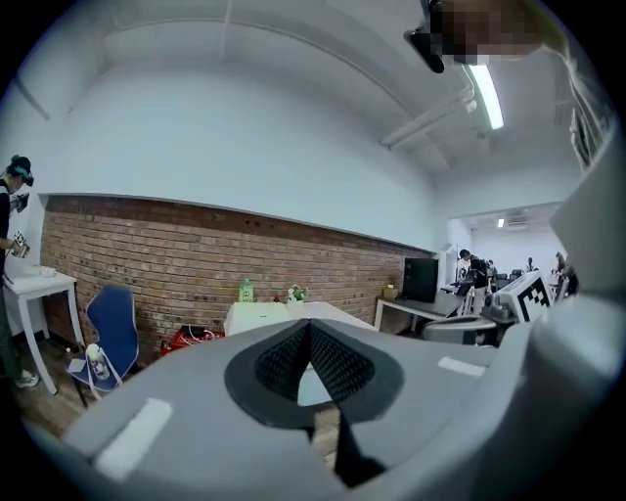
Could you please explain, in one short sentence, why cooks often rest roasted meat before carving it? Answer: Resting helps the meat keep more of its juices when it is carved.
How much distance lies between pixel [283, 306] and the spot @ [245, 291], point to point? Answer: Around 0.28 m.
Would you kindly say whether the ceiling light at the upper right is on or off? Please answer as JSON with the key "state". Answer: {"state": "on"}
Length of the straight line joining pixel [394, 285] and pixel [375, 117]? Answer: Around 2.40 m.
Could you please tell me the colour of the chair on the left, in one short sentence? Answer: The chair on the left is blue.
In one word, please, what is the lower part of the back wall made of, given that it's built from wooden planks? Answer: Brick
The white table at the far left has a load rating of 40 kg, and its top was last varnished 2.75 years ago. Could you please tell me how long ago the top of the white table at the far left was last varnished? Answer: 2.75 years ago
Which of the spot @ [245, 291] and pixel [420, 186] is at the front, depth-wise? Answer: The spot @ [245, 291].
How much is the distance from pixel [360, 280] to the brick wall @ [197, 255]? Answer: Around 1.52 m.
